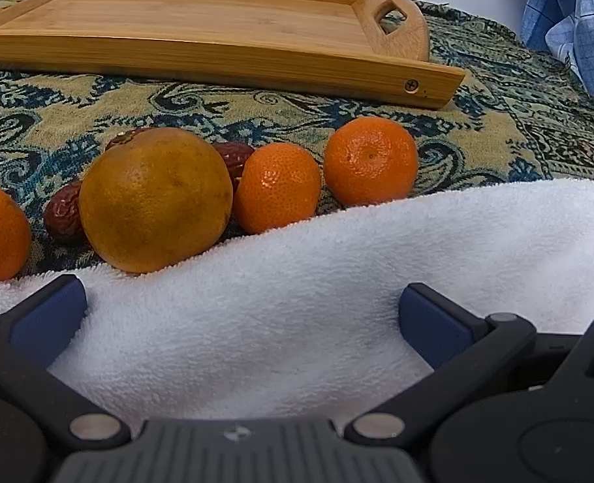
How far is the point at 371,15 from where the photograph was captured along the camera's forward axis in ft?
1.28

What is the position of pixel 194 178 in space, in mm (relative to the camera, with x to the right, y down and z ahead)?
(-31, -19, 146)

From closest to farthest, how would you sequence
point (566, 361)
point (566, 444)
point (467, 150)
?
point (566, 444) < point (566, 361) < point (467, 150)

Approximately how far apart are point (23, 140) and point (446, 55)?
1.097ft

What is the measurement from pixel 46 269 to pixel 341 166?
121mm

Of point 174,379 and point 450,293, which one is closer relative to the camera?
point 174,379

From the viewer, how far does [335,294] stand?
0.15 m

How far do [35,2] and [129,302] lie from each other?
38.0 cm

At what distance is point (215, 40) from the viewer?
253 mm

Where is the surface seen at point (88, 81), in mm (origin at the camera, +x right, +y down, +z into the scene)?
(-124, -94, 261)

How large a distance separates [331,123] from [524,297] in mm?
141

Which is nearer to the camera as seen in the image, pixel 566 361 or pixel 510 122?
pixel 566 361

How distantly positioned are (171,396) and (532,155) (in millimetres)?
232

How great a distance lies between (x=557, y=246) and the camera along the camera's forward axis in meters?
0.17

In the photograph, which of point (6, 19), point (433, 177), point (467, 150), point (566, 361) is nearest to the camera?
point (566, 361)

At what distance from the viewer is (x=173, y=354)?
127 mm

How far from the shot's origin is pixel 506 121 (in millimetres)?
286

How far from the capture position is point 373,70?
10.28 inches

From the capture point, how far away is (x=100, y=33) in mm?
251

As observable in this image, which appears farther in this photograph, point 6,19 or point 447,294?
point 6,19

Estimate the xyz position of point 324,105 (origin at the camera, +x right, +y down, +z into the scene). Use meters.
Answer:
(0.016, -0.077, 0.269)

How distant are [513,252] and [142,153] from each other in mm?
135

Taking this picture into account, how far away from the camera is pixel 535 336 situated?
8.6cm
